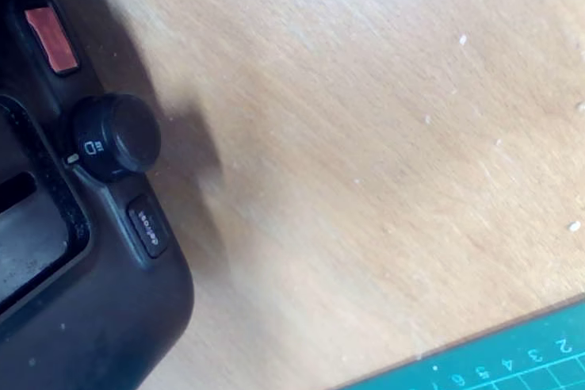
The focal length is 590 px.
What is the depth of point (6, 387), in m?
0.219
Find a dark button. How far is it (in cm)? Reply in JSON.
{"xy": [148, 226], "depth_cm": 29.1}
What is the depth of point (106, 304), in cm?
26.4
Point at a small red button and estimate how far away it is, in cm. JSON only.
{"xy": [51, 37], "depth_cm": 25.4}
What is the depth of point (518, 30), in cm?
22.7
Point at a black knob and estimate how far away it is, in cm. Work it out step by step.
Position in the image: (116, 137)
Edges: (104, 94), (127, 176)
Apparent size = √((127 − 104)² + (176 − 94)²) = 85 px
True size ≈ 3.5 cm
Distance = focal length × true size / apparent size = 590 × 3.5 / 85 = 24.3 cm
